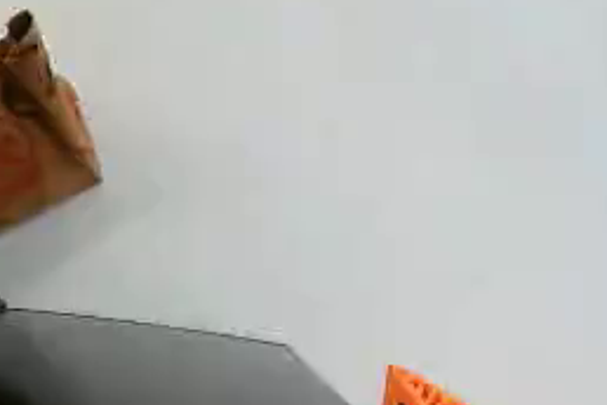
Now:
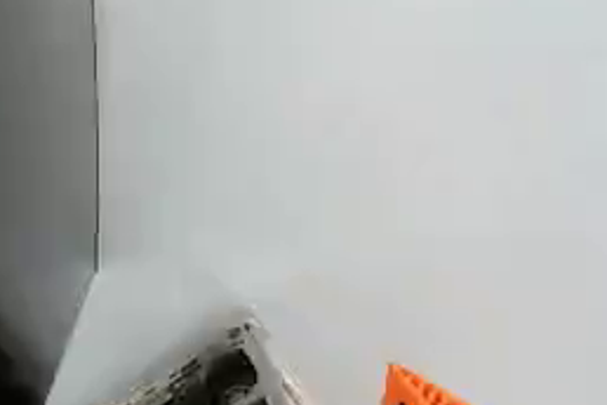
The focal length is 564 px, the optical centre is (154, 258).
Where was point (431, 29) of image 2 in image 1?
[334, 283]
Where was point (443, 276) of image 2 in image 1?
out of view
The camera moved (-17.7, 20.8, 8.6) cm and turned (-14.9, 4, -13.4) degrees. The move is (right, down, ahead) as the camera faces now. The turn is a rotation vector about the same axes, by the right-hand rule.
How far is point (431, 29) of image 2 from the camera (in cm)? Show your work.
Same point in image 1: (334, 283)
Lens distortion: small
Corrected for the turn = (334, 283) rotated by (14.9, -4, 13.4) degrees = (300, 173)
Disparity in y = 173 − 29 = 144 px
Pixels from centre = 173 − 258 = -85 px
Depth = (focal length × move down − pixels from centre × move ahead) / disparity = (564 × 20.8 − (-85) × 8.6) / 144 = (11731.2 − (-731)) / 144 = 12462.2 / 144 = 86.5 cm
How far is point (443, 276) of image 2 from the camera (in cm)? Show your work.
Same point in image 1: out of view, so can't triangulate
Depth ≈ 95.1 cm
